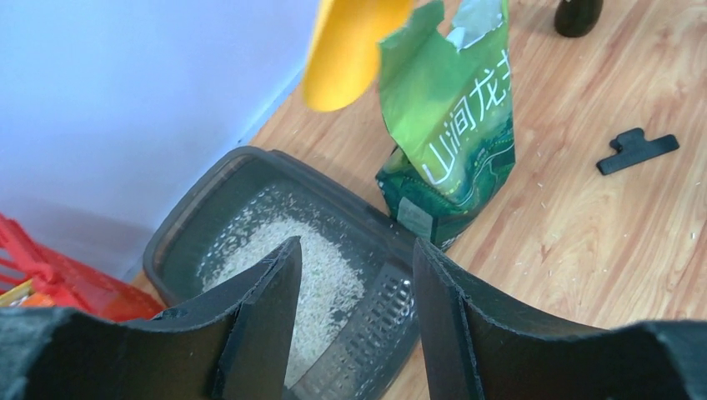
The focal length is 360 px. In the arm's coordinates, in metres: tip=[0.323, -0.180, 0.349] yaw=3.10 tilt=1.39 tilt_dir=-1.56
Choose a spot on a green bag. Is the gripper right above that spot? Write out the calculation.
Green bag: pixel (445, 75)
Where the gripper would land: (432, 343)
Error right in the picture ≈ 0.050 m
Error up in the picture ≈ 0.207 m
Picture right, in the arm's axes = (cos(yaw), sin(yaw)) = (cos(3.10), sin(3.10)) = (-0.999, 0.042)
Picture up, in the arm's axes = (-sin(yaw), cos(yaw)) = (-0.042, -0.999)
Move = error right × picture right + error up × picture up = 0.050 × (-0.999, 0.042) + 0.207 × (-0.042, -0.999) = (-0.059, -0.205) m
Goal = tip + move = (0.323, -0.180) + (-0.059, -0.205) = (0.264, -0.385) m
Length of the move = √((-0.059)² + (-0.205)²) = 0.213 m
Lined up (within 0.02 m)? 0.213 ≥ 0.02, so no
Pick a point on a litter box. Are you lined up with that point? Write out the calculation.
Litter box: pixel (354, 371)
Where the gripper would land: (432, 343)
Error right in the picture ≈ -0.077 m
Error up in the picture ≈ -0.034 m
Picture right, in the arm's axes = (cos(yaw), sin(yaw)) = (cos(3.10), sin(3.10)) = (-0.999, 0.042)
Picture up, in the arm's axes = (-sin(yaw), cos(yaw)) = (-0.042, -0.999)
Move = error right × picture right + error up × picture up = -0.077 × (-0.999, 0.042) + (-0.034) × (-0.042, -0.999) = (0.078, 0.031) m
Goal = tip + move = (0.323, -0.180) + (0.078, 0.031) = (0.401, -0.149) m
Length of the move = √(0.078² + 0.031²) = 0.084 m
Lined up (within 0.02 m)? 0.084 ≥ 0.02, so no
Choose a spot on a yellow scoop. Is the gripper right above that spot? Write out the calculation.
Yellow scoop: pixel (357, 22)
Where the gripper would land: (432, 343)
Error right in the picture ≈ -0.007 m
Error up in the picture ≈ 0.170 m
Picture right, in the arm's axes = (cos(yaw), sin(yaw)) = (cos(3.10), sin(3.10)) = (-0.999, 0.042)
Picture up, in the arm's axes = (-sin(yaw), cos(yaw)) = (-0.042, -0.999)
Move = error right × picture right + error up × picture up = -0.007 × (-0.999, 0.042) + 0.170 × (-0.042, -0.999) = (0.000, -0.170) m
Goal = tip + move = (0.323, -0.180) + (0.000, -0.170) = (0.323, -0.350) m
Length of the move = √(0.000² + (-0.170)²) = 0.170 m
Lined up (within 0.02 m)? 0.170 ≥ 0.02, so no
